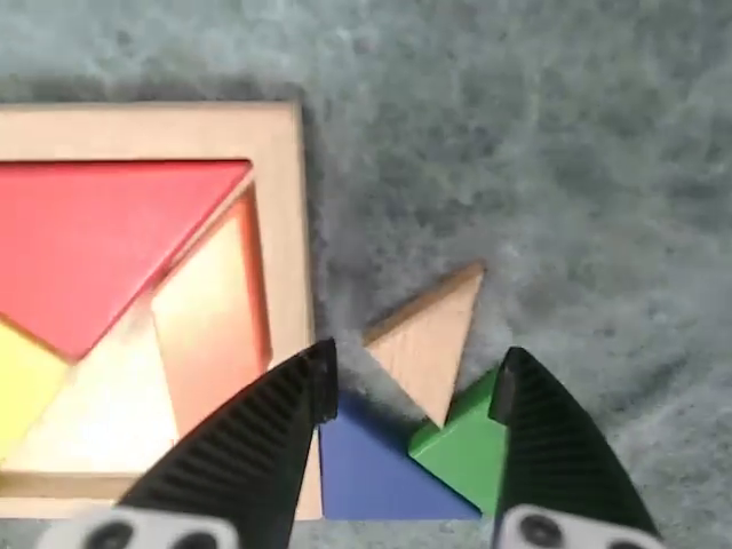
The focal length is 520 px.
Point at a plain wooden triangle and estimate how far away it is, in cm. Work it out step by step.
Position in the image: (429, 336)
Opposite edges: (377, 322), (464, 345)
Span in the image = sqrt((464 - 377)^2 + (345 - 322)^2) = 90 px
Physical span ≈ 2.2 cm
Depth = focal length * physical span / span in the image = 520 * 2.2 / 90 = 12.7 cm
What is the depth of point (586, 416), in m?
0.10
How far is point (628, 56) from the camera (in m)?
0.10
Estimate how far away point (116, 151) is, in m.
0.11
